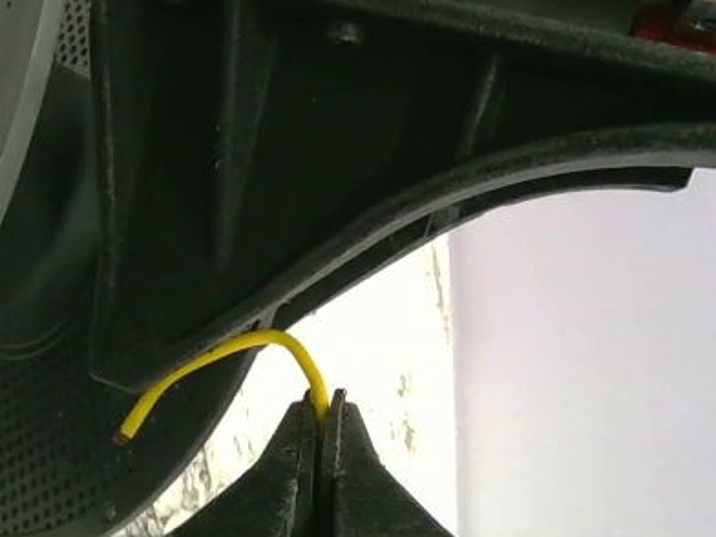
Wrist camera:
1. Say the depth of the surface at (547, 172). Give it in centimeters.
About 10.5 centimeters from the camera.
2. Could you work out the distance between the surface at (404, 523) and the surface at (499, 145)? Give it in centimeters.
Roughly 5.5 centimeters.
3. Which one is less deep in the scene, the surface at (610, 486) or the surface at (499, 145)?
That would be the surface at (499, 145).
